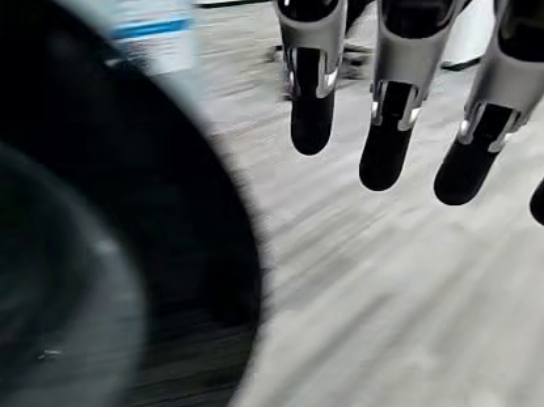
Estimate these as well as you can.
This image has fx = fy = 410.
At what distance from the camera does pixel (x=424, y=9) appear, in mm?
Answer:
105 mm
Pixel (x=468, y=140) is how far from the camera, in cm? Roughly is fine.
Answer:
14 cm
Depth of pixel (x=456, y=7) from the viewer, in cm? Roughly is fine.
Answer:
10 cm
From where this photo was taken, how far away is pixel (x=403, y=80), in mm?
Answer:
133 mm
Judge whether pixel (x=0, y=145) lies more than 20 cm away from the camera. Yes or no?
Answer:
no
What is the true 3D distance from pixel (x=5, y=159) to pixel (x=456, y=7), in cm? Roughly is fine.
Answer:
15 cm
